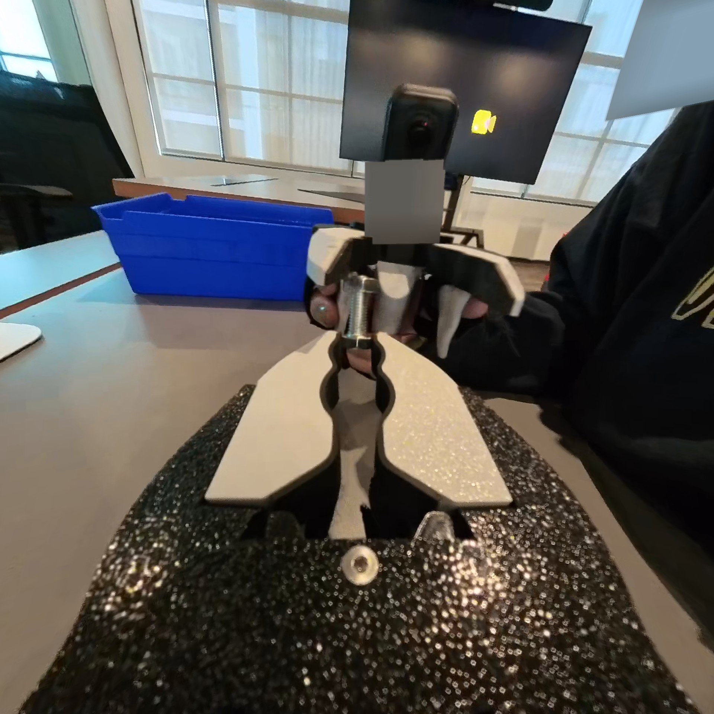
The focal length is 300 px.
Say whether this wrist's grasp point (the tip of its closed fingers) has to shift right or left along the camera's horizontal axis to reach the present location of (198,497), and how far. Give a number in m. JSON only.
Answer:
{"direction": "left", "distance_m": 0.034}

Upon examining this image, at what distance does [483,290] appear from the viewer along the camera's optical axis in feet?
0.415

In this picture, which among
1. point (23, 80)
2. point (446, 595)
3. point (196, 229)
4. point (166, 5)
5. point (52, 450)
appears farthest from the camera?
point (166, 5)

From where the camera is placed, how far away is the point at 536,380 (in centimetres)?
30.0

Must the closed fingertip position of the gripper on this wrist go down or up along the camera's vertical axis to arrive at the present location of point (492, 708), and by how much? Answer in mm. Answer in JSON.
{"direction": "down", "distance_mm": 52}

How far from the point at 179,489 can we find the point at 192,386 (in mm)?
214

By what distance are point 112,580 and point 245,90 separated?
4438 millimetres

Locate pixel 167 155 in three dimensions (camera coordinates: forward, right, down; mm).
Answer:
(3406, -2159, -2290)

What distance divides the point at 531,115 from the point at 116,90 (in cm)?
396.0

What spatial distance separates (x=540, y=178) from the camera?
3.686 meters

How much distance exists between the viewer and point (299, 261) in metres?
0.392

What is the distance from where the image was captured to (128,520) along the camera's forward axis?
2.33 inches

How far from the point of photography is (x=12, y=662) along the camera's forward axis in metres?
0.112

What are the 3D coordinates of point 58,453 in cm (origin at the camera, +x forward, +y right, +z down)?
(18.7, -18.6, 6.0)

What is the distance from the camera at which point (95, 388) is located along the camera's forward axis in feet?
0.785

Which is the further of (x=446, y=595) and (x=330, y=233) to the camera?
(x=330, y=233)

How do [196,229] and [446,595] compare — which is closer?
[446,595]

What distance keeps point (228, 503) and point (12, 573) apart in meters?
0.160

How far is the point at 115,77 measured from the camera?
3008 millimetres

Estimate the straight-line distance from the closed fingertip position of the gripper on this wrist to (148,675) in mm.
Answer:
120

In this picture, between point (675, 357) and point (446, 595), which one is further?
point (675, 357)

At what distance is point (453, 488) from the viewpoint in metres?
0.066

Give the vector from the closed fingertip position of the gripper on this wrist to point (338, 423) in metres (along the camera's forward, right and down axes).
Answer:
(0.092, -0.014, 0.061)

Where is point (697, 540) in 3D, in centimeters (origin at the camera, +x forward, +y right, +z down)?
(18.4, 20.9, 11.3)

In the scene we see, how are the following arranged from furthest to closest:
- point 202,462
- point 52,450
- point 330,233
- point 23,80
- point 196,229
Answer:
point 23,80 > point 196,229 > point 52,450 > point 330,233 > point 202,462

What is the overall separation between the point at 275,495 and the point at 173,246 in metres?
0.397

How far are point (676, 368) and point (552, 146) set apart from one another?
4655mm
